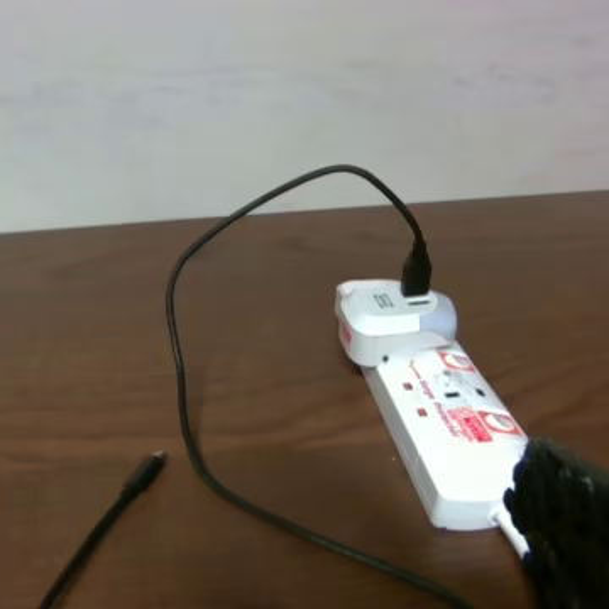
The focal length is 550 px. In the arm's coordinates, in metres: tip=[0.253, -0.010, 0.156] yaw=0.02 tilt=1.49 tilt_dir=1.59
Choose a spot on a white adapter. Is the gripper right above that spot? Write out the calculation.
White adapter: pixel (383, 317)
Spot straight below the gripper: below the picture
Error right in the picture ~ 0.091 m
Error up in the picture ~ 0.224 m
Picture right, in the arm's axes = (cos(yaw), sin(yaw)) = (cos(0.02), sin(0.02)) = (1.000, 0.020)
Picture up, in the arm's axes = (-sin(yaw), cos(yaw)) = (-0.020, 1.000)
Move = error right * picture right + error up * picture up = 0.091 * (1.000, 0.020) + 0.224 * (-0.020, 1.000) = (0.087, 0.226) m
Target = tip + move = (0.253, -0.010) + (0.087, 0.226) = (0.340, 0.216) m
Distance to move = sqrt(0.087**2 + 0.226**2) = 0.242 m
Lined up (within 0.02 m)? 0.242 >= 0.02, so no
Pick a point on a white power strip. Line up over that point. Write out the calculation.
White power strip: pixel (452, 422)
Spot straight below the gripper: below the picture
Error right in the picture ~ 0.116 m
Error up in the picture ~ 0.163 m
Picture right, in the arm's axes = (cos(yaw), sin(yaw)) = (cos(0.02), sin(0.02)) = (1.000, 0.020)
Picture up, in the arm's axes = (-sin(yaw), cos(yaw)) = (-0.020, 1.000)
Move = error right * picture right + error up * picture up = 0.116 * (1.000, 0.020) + 0.163 * (-0.020, 1.000) = (0.113, 0.165) m
Target = tip + move = (0.253, -0.010) + (0.113, 0.165) = (0.366, 0.155) m
Distance to move = sqrt(0.113**2 + 0.165**2) = 0.200 m
Lined up before the move (within 0.02 m)? 0.200 >= 0.02, so no
